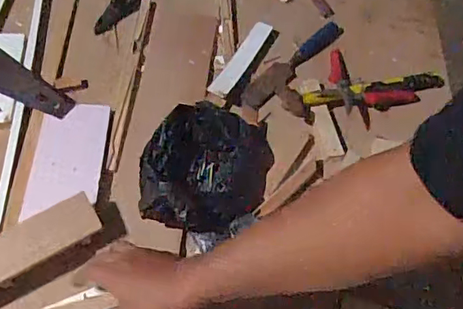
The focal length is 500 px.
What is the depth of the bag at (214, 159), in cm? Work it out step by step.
Opposite edges: (139, 163), (273, 163)
Real size: about 19.4 cm
Apparent size = 273 - 139 = 134 px
Depth = focal length * real size / apparent size = 500 * 19.4 / 134 = 72.4 cm
